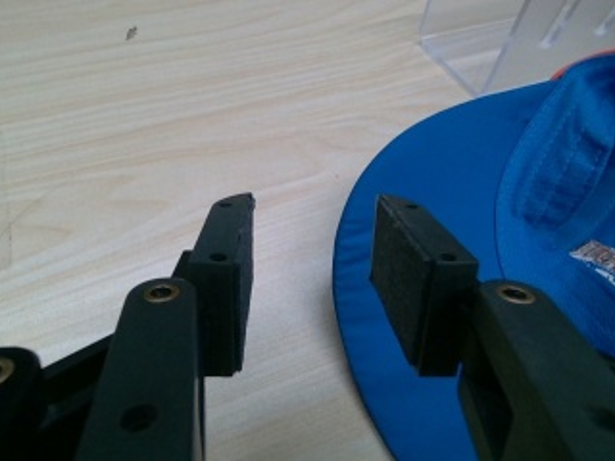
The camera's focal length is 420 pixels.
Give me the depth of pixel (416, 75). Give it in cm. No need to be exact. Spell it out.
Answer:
Twenty-five centimetres
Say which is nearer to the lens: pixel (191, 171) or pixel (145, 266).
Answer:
Pixel (145, 266)
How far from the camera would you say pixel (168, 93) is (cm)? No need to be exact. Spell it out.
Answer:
Twenty-two centimetres
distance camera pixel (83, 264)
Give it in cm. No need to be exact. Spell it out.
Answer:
Sixteen centimetres
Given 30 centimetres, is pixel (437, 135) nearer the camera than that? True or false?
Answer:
True
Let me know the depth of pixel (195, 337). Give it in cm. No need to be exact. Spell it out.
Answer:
Six centimetres
